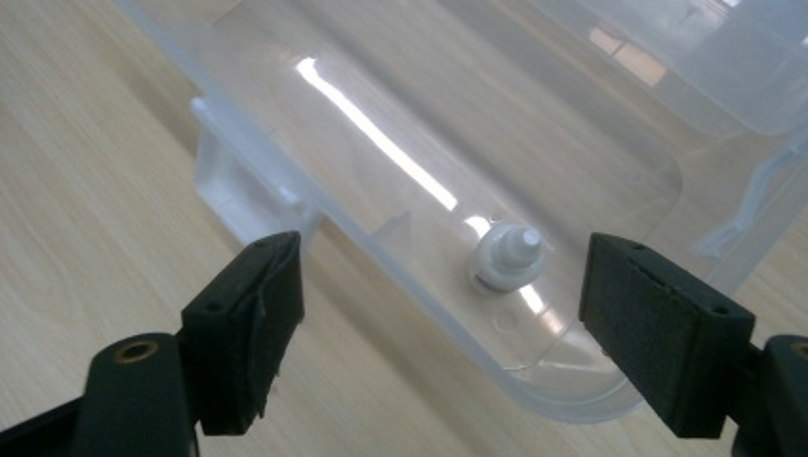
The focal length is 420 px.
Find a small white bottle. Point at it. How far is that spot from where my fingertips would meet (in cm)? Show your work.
Where the fingertips would meet: pixel (435, 260), depth ≈ 11.2 cm
Small white bottle: pixel (505, 259), depth ≈ 17.6 cm
Forward = object depth − fingertip depth = 17.6 − 11.2 = 6.4 cm
Right of the fingertips ≈ 3.5 cm
Down from the fingertips ≈ 0.5 cm
Total distance = √(forward² + right² + down²) = √(6.4² + 3.5² + 0.5²) = 7.3 cm
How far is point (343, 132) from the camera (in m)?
0.266
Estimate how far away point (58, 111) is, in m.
0.274
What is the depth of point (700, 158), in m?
0.258
